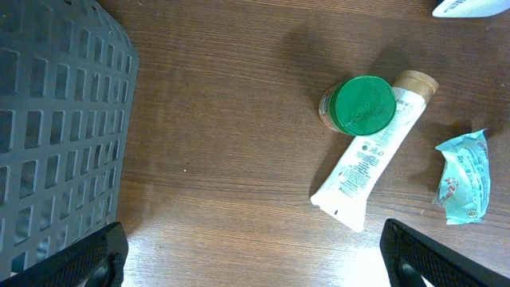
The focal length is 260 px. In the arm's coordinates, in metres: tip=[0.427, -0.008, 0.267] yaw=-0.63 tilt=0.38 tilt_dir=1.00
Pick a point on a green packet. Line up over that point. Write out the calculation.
Green packet: at (464, 186)
Going straight down, the gripper lands at: (260, 153)
Error right in the picture ~ 0.259 m
Error up in the picture ~ -0.034 m
Picture right, in the arm's axes = (cos(yaw), sin(yaw)) = (cos(-0.63), sin(-0.63)) = (0.808, -0.589)
Picture up, in the arm's axes = (-sin(yaw), cos(yaw)) = (0.589, 0.808)
Move = error right * picture right + error up * picture up = 0.259 * (0.808, -0.589) + (-0.034) * (0.589, 0.808) = (0.189, -0.180) m
Goal = tip + move = (0.427, -0.008) + (0.189, -0.180) = (0.616, -0.188) m
Distance to move = sqrt(0.189**2 + (-0.180)**2) = 0.261 m
Lined up before the move (within 0.02 m)? 0.261 >= 0.02, so no
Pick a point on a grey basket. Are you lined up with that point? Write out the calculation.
Grey basket: at (69, 57)
Going straight down, the gripper lands at: (260, 153)
Error right in the picture ~ -0.149 m
Error up in the picture ~ 0.093 m
Picture right, in the arm's axes = (cos(yaw), sin(yaw)) = (cos(-0.63), sin(-0.63)) = (0.808, -0.589)
Picture up, in the arm's axes = (-sin(yaw), cos(yaw)) = (0.589, 0.808)
Move = error right * picture right + error up * picture up = -0.149 * (0.808, -0.589) + 0.093 * (0.589, 0.808) = (-0.066, 0.163) m
Goal = tip + move = (0.427, -0.008) + (-0.066, 0.163) = (0.361, 0.155) m
Distance to move = sqrt((-0.066)**2 + 0.163**2) = 0.176 m
Lined up (within 0.02 m)? 0.176 >= 0.02, so no
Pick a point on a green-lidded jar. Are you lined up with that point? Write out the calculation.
Green-lidded jar: at (358, 103)
Going straight down, the gripper lands at: (260, 153)
Error right in the picture ~ 0.106 m
Error up in the picture ~ 0.065 m
Picture right, in the arm's axes = (cos(yaw), sin(yaw)) = (cos(-0.63), sin(-0.63)) = (0.808, -0.589)
Picture up, in the arm's axes = (-sin(yaw), cos(yaw)) = (0.589, 0.808)
Move = error right * picture right + error up * picture up = 0.106 * (0.808, -0.589) + 0.065 * (0.589, 0.808) = (0.124, -0.010) m
Goal = tip + move = (0.427, -0.008) + (0.124, -0.010) = (0.551, -0.018) m
Distance to move = sqrt(0.124**2 + (-0.010)**2) = 0.124 m
Lined up (within 0.02 m)? 0.124 >= 0.02, so no
